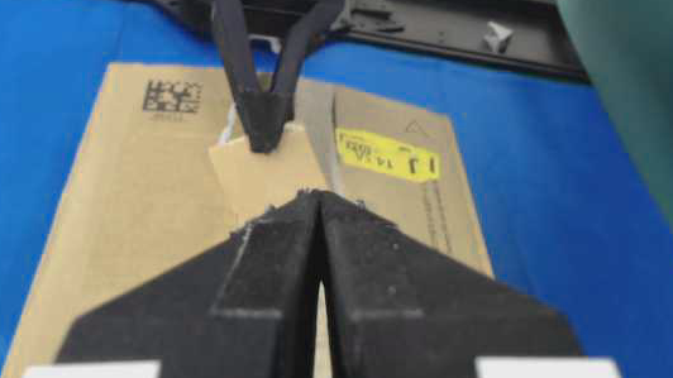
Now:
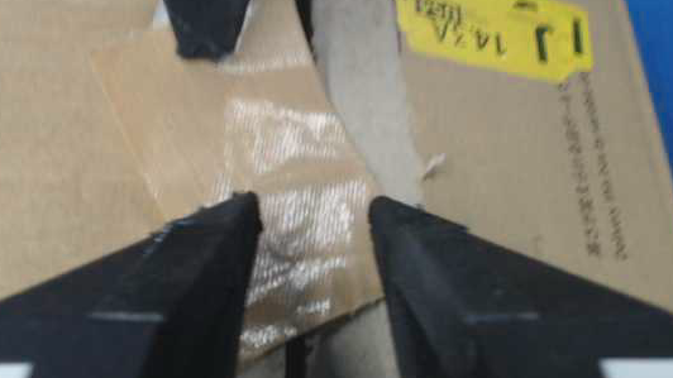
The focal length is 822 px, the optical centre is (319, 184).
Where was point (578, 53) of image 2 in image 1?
[432, 171]
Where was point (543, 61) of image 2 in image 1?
[413, 173]
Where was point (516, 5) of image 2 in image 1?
[399, 148]
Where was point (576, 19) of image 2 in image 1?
[431, 157]
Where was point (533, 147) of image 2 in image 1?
[406, 206]
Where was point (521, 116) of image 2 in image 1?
[401, 194]
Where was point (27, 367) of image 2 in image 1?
on the gripper
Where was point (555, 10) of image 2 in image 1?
[420, 152]
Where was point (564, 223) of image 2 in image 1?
[421, 236]
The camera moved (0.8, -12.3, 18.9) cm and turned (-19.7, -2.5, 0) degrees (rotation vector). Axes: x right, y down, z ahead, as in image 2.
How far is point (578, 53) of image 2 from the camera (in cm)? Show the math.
In image 1: (432, 171)
Lens distortion: small
Without the rotation = (432, 171) rotated by (19.7, 2.5, 0) degrees = (478, -126)
Shift in y = -126 − 53 = -179 px
Pixels from centre = -126 − 184 = -310 px
Depth = (focal length × move down − pixels from centre × move ahead) ÷ shift = (822 × (-12.3) − (-310) × 18.9) ÷ (-179) = (-10110.6 − (-5859)) ÷ (-179) = -4251.6 ÷ (-179) = 23.8 cm
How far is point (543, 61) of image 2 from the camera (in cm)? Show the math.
In image 1: (413, 173)
Lens distortion: small
Without the rotation = (413, 173) rotated by (19.7, 2.5, 0) degrees = (458, -124)
Shift in y = -124 − 61 = -185 px
Pixels from centre = -124 − 184 = -308 px
Depth = (focal length × move down − pixels from centre × move ahead) ÷ shift = (822 × (-12.3) − (-308) × 18.9) ÷ (-185) = (-10110.6 − (-5821.2)) ÷ (-185) = -4289.4 ÷ (-185) = 23.2 cm
